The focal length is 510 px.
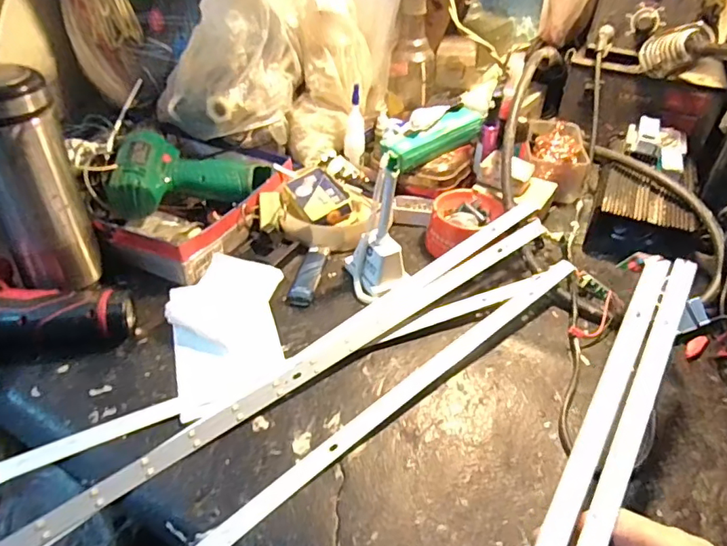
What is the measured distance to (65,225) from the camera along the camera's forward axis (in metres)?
0.470

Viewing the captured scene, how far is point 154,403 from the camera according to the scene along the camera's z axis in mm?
416

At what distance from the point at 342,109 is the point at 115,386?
1.296ft

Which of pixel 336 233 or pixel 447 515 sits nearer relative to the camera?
pixel 447 515

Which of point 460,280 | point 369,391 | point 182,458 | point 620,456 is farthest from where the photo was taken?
point 460,280

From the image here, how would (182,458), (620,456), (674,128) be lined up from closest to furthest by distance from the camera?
(620,456) → (182,458) → (674,128)

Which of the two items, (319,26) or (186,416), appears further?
(319,26)

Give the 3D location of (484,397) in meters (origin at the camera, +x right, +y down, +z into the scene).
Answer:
(0.100, 0.102, 0.417)

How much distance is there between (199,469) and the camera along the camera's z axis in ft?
1.225

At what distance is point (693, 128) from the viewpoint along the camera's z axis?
2.030ft

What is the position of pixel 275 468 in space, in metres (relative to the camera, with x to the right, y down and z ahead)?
(-0.062, 0.138, 0.373)

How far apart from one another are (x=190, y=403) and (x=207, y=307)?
0.326 feet

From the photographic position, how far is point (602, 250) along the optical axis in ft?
1.824

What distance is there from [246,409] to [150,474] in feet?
0.247

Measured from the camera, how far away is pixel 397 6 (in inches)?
24.07

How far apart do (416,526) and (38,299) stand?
0.361m

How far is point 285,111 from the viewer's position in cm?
62.5

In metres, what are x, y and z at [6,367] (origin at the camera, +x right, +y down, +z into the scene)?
(-0.300, 0.079, 0.452)

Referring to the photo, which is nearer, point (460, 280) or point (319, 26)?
point (460, 280)

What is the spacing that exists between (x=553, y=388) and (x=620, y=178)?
28.9cm

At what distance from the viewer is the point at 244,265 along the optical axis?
51.2cm

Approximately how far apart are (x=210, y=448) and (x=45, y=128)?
0.288m

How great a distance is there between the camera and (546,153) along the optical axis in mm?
611
